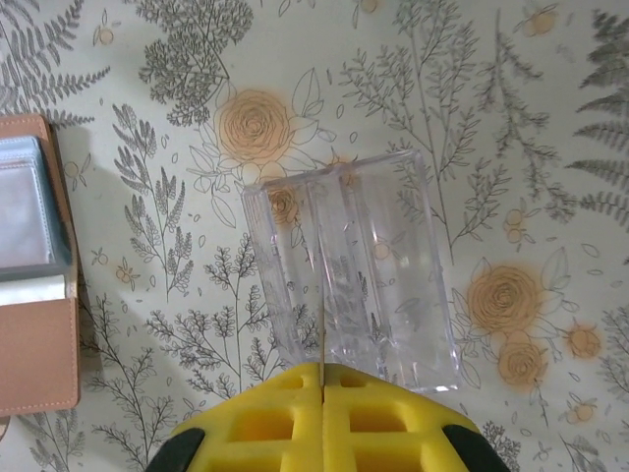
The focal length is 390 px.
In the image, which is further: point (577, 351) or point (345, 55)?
point (577, 351)

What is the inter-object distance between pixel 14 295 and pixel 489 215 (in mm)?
268

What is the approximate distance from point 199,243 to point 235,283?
31 millimetres

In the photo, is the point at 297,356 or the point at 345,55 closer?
the point at 345,55

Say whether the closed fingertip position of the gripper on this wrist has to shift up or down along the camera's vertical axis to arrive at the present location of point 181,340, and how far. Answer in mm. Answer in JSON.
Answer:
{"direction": "down", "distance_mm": 26}

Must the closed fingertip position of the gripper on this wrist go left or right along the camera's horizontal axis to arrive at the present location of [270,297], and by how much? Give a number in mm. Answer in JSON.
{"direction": "left", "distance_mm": 28}

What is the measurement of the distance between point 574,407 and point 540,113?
17.7 cm

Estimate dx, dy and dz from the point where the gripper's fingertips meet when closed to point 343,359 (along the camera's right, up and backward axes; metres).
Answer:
(0.014, -0.037, -0.133)

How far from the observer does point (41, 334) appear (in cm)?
20.6

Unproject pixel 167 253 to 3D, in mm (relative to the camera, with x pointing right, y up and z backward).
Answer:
(-85, -10, -217)

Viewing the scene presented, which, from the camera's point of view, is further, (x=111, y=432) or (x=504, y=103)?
(x=111, y=432)

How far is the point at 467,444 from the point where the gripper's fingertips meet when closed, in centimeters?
4.2

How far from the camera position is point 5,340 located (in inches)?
8.06

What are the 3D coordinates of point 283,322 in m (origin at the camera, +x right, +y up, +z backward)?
(-0.020, -0.050, -0.223)

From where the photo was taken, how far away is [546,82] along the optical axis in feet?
0.68

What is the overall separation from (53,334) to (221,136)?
0.14 metres

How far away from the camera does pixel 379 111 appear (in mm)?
209

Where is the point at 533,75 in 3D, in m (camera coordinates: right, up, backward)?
(0.118, 0.087, -0.207)

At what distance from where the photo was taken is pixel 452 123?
21.0 cm

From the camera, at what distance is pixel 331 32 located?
0.20m

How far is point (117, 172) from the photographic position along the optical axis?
0.21 m

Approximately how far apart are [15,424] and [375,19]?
31.4 cm

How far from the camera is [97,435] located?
0.23 m

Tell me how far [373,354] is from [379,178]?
0.336 feet

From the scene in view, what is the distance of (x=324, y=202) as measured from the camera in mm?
215
